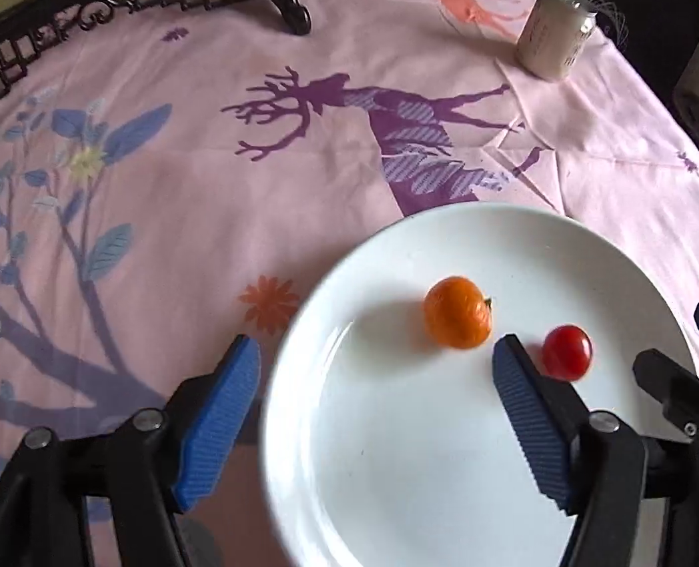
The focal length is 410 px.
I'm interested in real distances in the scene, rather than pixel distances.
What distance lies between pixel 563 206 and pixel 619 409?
0.503 feet

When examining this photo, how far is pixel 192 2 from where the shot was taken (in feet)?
1.03

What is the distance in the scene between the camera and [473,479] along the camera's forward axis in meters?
0.19

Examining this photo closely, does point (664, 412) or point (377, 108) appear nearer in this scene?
point (664, 412)

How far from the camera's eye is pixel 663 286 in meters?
0.25

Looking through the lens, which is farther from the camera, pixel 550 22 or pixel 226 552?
pixel 550 22

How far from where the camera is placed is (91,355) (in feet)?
0.65

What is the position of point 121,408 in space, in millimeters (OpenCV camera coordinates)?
(-122, 71, 190)

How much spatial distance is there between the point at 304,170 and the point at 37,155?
0.23m

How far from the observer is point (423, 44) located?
0.34m

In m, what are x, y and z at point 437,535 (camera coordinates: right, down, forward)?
(0.041, 0.129, 0.175)

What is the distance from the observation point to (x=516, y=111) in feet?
1.01

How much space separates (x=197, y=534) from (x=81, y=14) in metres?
0.42

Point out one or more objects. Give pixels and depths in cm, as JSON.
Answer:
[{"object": "small orange", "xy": [457, 310], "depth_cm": 19.2}, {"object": "pink tablecloth", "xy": [173, 110], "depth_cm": 27.3}, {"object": "white plate", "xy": [441, 509], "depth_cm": 18.1}, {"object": "cherry tomato", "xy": [567, 352], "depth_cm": 19.5}]

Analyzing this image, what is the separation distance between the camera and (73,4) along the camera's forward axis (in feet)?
0.79

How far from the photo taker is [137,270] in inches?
8.69

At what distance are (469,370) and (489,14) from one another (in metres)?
0.42

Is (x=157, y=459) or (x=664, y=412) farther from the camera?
(x=664, y=412)
